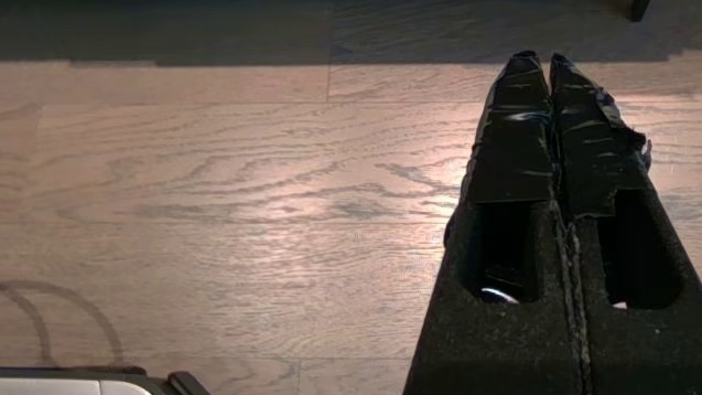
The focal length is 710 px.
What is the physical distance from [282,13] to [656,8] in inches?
16.18

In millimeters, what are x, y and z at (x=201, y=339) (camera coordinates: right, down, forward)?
(-138, 133, 732)

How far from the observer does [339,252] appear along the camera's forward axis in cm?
72.3

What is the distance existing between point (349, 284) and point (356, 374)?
0.276 feet

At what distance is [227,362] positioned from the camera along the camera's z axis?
0.722m

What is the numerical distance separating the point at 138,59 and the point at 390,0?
282 mm

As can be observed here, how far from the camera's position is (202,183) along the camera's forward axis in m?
0.767

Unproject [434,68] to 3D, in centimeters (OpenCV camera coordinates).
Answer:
(9.0, -13.6, 74.3)

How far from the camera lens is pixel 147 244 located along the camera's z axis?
2.504 feet

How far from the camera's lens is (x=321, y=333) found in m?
0.711

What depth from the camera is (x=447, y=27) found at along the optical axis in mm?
750

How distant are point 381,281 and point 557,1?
0.351m

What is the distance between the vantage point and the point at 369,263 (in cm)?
71.5

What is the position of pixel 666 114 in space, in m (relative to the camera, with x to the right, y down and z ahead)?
(0.325, -0.084, 0.686)

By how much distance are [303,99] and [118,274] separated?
0.249 meters

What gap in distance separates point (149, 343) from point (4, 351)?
0.139 m

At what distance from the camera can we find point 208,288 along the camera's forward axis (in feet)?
2.432

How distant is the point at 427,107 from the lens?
73.6 centimetres
